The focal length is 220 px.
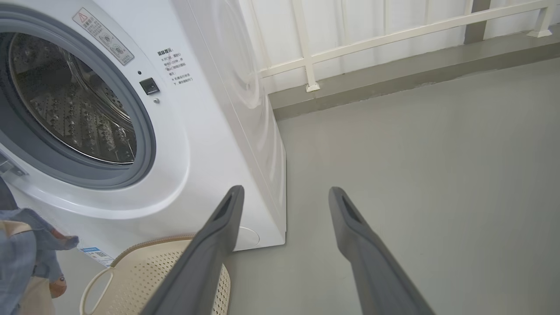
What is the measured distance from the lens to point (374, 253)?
2.90 inches

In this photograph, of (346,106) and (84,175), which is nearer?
(84,175)

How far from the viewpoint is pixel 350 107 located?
1.022 metres

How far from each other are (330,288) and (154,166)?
42.8 centimetres

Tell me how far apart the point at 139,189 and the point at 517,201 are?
0.831m

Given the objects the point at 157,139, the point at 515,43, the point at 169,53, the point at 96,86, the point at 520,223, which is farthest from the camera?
the point at 515,43

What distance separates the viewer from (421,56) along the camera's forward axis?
1078 mm

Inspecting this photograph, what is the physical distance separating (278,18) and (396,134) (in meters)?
0.698

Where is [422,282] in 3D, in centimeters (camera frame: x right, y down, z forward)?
(27.4, 24.0, 40.8)

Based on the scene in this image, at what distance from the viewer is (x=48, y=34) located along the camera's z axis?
270 millimetres

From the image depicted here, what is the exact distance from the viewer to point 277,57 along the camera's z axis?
40.84 inches

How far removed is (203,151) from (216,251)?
0.311 m

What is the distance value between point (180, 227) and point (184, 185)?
0.465 feet

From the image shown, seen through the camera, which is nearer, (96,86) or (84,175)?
(84,175)

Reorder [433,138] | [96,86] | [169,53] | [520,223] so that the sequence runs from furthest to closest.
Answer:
[433,138]
[96,86]
[520,223]
[169,53]

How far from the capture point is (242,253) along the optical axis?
1.866ft

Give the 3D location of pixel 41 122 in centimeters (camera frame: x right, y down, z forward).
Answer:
(-49.6, -7.2, 42.8)

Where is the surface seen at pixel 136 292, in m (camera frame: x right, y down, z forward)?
(-0.348, 0.329, 0.515)

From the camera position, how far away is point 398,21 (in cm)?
95.3

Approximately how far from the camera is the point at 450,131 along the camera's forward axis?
0.703 metres

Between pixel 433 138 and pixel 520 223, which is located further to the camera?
pixel 433 138

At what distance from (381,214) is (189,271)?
22.40 inches

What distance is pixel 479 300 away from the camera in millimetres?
359
